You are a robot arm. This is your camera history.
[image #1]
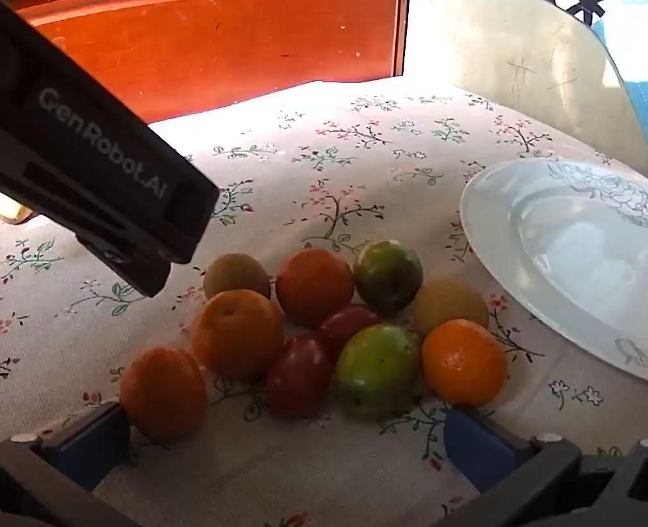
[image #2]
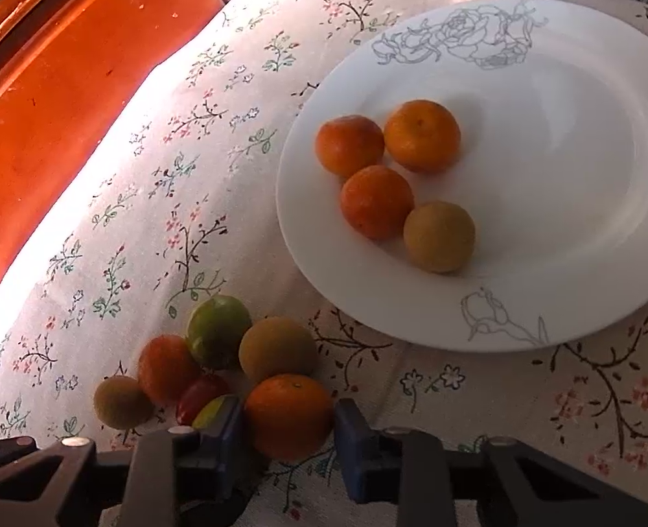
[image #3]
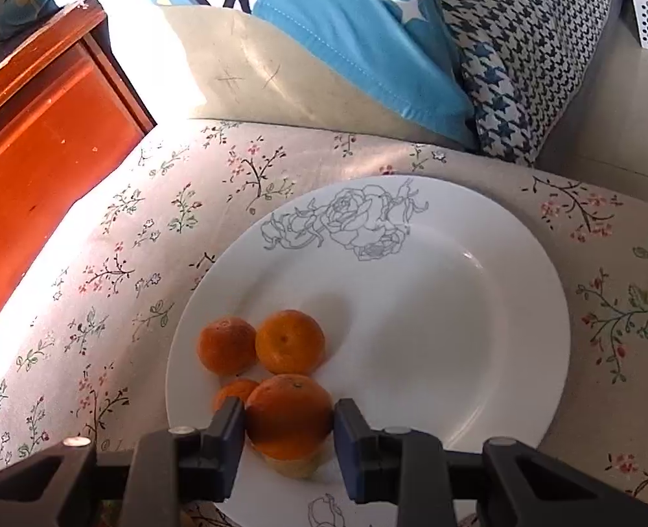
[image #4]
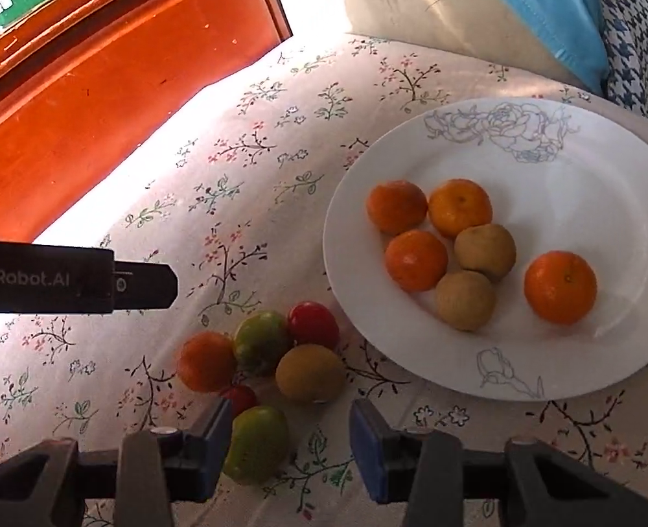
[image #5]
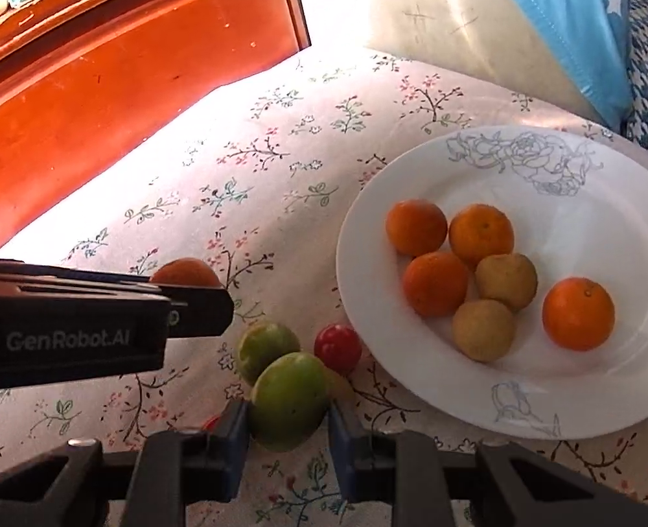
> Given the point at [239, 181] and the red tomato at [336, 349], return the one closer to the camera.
red tomato at [336, 349]
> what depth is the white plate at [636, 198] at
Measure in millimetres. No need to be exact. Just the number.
236
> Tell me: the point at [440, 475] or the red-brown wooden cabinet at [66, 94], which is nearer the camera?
point at [440, 475]
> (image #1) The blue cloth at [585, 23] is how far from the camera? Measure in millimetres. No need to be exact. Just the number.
321
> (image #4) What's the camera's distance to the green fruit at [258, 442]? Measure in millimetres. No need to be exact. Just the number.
186
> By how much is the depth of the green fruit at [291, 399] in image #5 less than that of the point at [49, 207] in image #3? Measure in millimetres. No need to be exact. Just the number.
279
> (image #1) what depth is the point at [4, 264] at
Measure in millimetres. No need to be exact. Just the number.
217
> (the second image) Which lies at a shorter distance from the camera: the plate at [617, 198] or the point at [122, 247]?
plate at [617, 198]
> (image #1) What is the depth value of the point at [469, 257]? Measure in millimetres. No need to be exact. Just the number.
239
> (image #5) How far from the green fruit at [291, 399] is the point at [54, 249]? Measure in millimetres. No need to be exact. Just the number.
285
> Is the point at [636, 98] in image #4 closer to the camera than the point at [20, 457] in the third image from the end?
no
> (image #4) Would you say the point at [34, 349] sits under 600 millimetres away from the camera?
yes
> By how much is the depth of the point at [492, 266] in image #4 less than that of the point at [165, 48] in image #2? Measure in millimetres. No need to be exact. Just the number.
208
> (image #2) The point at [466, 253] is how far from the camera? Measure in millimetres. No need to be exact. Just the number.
166
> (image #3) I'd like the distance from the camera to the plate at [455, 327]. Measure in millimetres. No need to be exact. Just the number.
221
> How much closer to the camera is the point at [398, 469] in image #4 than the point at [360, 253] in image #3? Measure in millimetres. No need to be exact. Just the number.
178
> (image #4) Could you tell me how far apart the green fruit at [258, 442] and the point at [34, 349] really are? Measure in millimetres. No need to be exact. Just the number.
207
